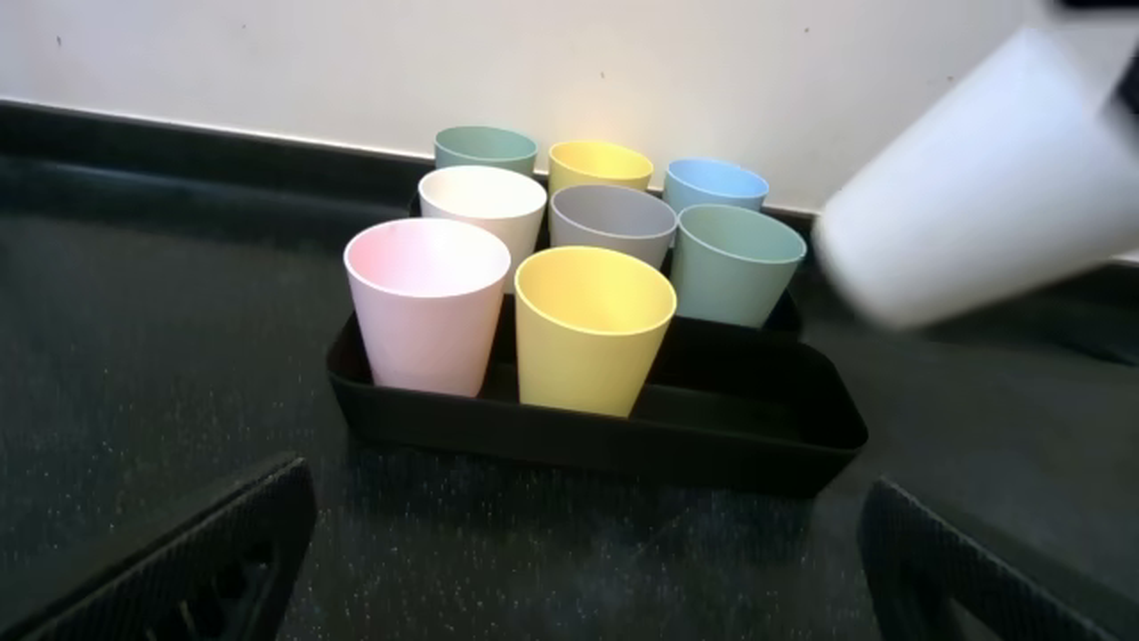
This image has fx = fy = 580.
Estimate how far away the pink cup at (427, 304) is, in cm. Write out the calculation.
Real size: about 6.8 cm
Edges: (353, 295), (498, 313)
Apparent size = sqrt((498 - 353)^2 + (313 - 295)^2) = 146 px
Distance = focal length * real size / apparent size = 580 * 6.8 / 146 = 27.0 cm
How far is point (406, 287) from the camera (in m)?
0.311
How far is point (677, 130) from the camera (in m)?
0.483
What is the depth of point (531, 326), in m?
0.269
